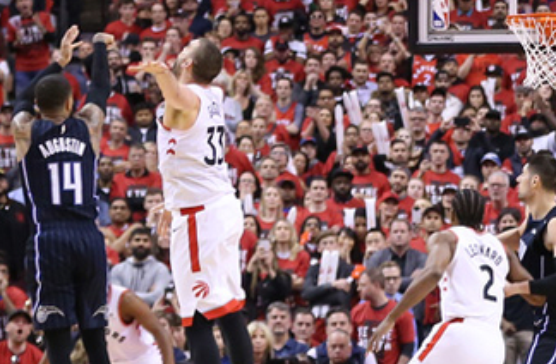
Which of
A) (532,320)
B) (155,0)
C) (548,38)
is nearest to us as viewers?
(548,38)

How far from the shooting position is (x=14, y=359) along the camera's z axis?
16733mm

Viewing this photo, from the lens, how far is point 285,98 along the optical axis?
66.1 ft

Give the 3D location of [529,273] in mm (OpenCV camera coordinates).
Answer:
(1500, 547, 12035)

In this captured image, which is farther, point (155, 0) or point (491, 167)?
point (155, 0)

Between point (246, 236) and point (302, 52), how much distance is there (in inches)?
139

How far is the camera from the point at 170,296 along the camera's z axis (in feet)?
55.5

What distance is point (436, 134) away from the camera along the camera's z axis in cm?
1922

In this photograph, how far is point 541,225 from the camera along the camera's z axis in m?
12.0

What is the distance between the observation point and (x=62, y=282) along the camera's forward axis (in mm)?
11879

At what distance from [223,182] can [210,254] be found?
1.38 feet

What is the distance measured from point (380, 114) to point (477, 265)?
26.9ft

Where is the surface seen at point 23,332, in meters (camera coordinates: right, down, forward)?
(-2.13, 1.25, 16.85)

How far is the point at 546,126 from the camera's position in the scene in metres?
19.1

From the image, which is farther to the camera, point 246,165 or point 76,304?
point 246,165

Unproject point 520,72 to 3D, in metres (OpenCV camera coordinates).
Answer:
(2.43, -1.09, 20.07)

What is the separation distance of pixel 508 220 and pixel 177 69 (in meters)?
5.16

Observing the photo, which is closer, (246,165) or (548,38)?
(548,38)

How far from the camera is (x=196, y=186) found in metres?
11.2

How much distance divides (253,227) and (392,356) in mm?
2203

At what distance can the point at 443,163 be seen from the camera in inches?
733

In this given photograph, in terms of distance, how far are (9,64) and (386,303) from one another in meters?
6.57

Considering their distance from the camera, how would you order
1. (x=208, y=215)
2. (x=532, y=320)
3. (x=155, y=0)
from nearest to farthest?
(x=208, y=215) → (x=532, y=320) → (x=155, y=0)
